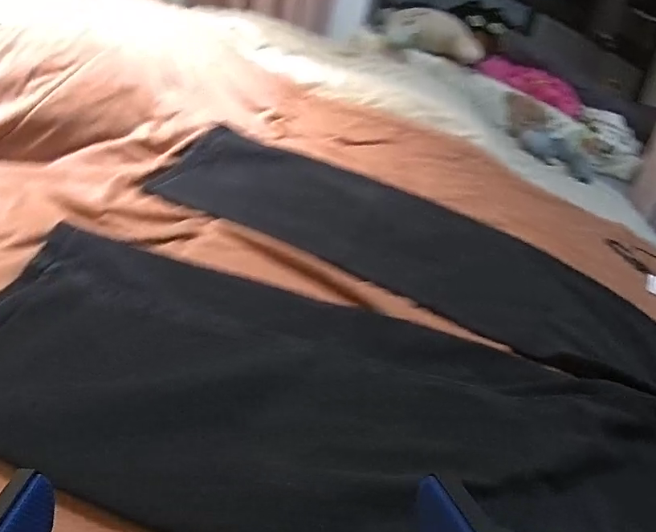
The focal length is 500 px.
Query: Determine whether the spot at <407, 112> is located at a distance greater than 80 cm from the camera.
Result: Yes
Query: Tell me the distance between the camera and the spot at <17, 257>. In centimeters, please. Just the number.
Result: 34.5
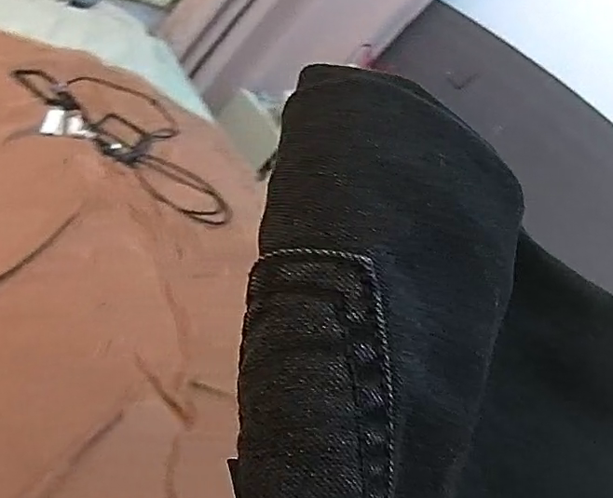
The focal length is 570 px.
Query: Determine whether the spot at <149, 42> is located at a distance greater than 70 cm from the camera.
Result: Yes
Query: Tell me the distance between the camera and the spot at <124, 435>. In centimeters, please. Just the number.
Result: 42.2
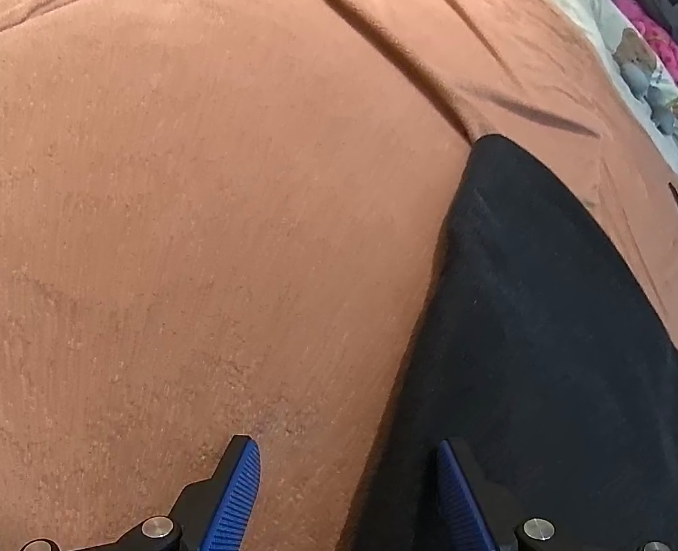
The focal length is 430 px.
Query: Determine whether the spot at <221, 116> is located at a distance greater than 20 cm from the camera.
Result: No
Query: Tell me the distance between the camera and the spot at <276, 356>. In centimeters, please. Just the number.
Result: 13.3
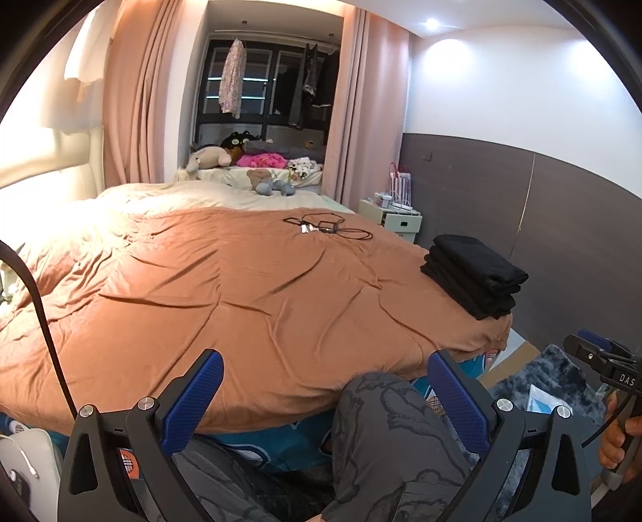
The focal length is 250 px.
Query: Determine whether the spot at <185, 95> is located at a distance greater than 70 cm from the camera.
Result: Yes
Query: Tell me the distance between the camera and the spot at <318, 247>. In centimeters, please. Just the number.
Result: 86.0
